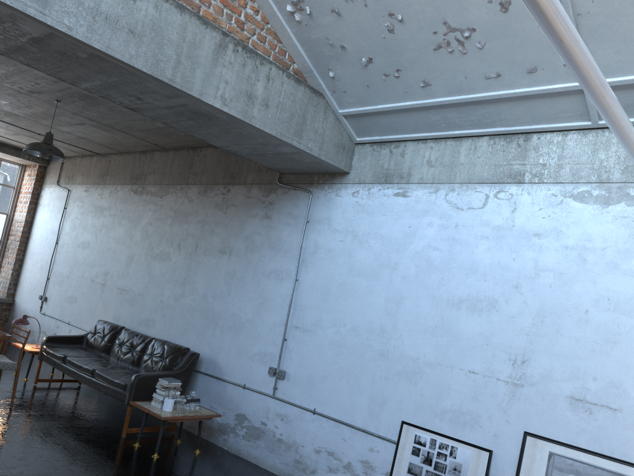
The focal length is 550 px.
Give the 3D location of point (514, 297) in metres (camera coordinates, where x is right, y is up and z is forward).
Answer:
(1.71, -0.51, 4.74)

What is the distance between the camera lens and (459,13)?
431cm

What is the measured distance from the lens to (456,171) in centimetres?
536

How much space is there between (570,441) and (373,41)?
371 cm

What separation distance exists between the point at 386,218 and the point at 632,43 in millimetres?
2687

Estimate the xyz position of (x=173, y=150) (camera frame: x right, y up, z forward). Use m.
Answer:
(-2.28, 1.39, 8.71)

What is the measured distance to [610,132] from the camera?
4518 mm

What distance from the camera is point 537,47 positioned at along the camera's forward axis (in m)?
4.25

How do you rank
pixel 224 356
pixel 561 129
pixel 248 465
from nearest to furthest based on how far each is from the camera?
pixel 561 129
pixel 248 465
pixel 224 356

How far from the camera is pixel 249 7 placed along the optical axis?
512 cm

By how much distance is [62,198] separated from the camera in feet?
35.9

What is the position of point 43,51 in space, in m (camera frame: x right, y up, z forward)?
(-2.11, 1.43, 4.22)

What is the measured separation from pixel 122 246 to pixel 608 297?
288 inches

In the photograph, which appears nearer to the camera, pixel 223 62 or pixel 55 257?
pixel 223 62

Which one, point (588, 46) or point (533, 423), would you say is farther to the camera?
point (533, 423)

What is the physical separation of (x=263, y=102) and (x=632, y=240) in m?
3.35

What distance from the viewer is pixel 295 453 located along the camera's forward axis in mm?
5917

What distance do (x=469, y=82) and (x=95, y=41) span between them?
120 inches

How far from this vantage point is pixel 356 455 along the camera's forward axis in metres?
5.43

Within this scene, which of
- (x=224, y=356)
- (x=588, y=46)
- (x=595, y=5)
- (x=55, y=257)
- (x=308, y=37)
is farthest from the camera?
(x=55, y=257)

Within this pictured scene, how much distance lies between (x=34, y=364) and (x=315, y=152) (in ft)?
22.3

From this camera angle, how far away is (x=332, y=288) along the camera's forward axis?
6.06 metres

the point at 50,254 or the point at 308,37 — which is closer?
the point at 308,37
